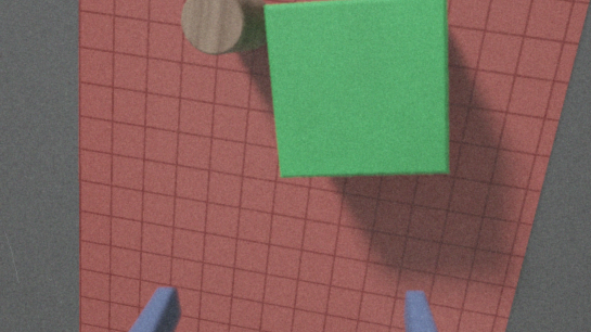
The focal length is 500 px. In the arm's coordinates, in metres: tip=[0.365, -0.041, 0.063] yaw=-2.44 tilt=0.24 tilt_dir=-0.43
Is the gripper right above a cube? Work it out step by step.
Cube: pixel (360, 86)
Spot straight below the gripper: (354, 148)
Gap right in the image ≈ 0.006 m
Gap up in the image ≈ 0.032 m
Image right, in the arm's axes = (cos(yaw), sin(yaw)) = (cos(-2.44), sin(-2.44)) = (-0.764, -0.645)
Image up, in the arm's axes = (-sin(yaw), cos(yaw)) = (0.645, -0.764)
Move = gap right × image right + gap up × image up = 0.006 × (-0.764, -0.645) + 0.032 × (0.645, -0.764) = (0.016, -0.028) m
Goal = tip + move = (0.365, -0.041) + (0.016, -0.028) = (0.381, -0.069) m
Distance to move = √(0.016² + (-0.028)²) = 0.032 m
Lined up (within 0.02 m)? 0.032 ≥ 0.02, so no
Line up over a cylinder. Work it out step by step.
Cylinder: pixel (223, 22)
Spot straight below the gripper: (354, 148)
Gap right in the image ≈ -0.040 m
Gap up in the image ≈ 0.051 m
Image right, in the arm's axes = (cos(yaw), sin(yaw)) = (cos(-2.44), sin(-2.44)) = (-0.764, -0.645)
Image up, in the arm's axes = (-sin(yaw), cos(yaw)) = (0.645, -0.764)
Move = gap right × image right + gap up × image up = -0.040 × (-0.764, -0.645) + 0.051 × (0.645, -0.764) = (0.063, -0.013) m
Goal = tip + move = (0.365, -0.041) + (0.063, -0.013) = (0.428, -0.054) m
Distance to move = √(0.063² + (-0.013)²) = 0.064 m
Lined up to begin with (within 0.02 m)? 0.064 ≥ 0.02, so no
